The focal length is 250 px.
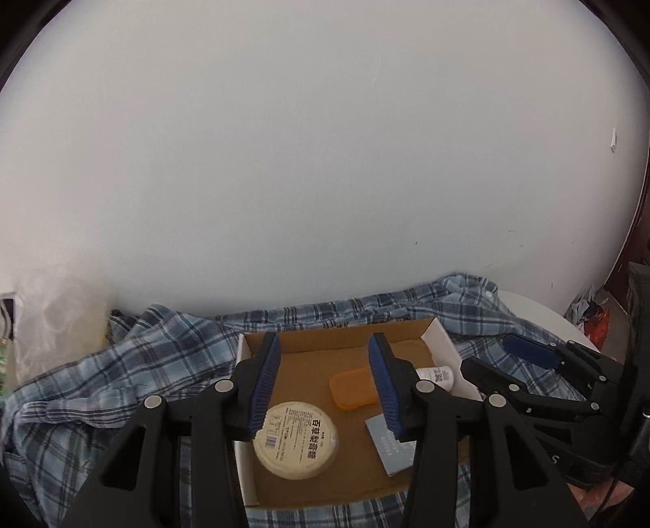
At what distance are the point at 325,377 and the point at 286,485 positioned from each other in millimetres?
131

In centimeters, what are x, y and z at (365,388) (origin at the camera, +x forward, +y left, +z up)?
(23.9, -4.3, -11.9)

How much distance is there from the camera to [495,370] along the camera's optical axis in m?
0.125

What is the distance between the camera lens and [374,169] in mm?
261

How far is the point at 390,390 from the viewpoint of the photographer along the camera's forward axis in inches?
3.07

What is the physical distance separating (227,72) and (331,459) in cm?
35.0

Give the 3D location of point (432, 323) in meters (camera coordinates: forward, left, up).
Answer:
(0.296, -0.139, -0.064)

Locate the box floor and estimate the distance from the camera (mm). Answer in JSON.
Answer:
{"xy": [317, 353], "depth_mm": 286}

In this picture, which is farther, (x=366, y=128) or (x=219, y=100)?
(x=366, y=128)

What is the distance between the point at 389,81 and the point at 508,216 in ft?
1.098

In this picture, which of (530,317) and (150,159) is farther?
(530,317)

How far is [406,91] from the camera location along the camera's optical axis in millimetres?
207

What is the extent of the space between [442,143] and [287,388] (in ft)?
1.121

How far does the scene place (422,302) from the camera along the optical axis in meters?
0.335

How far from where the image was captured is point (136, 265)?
0.250m

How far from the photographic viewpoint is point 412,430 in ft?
0.205

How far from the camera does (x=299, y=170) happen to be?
24.3cm

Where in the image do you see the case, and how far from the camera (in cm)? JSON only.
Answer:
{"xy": [351, 386], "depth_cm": 24.0}

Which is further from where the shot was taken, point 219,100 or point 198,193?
point 198,193
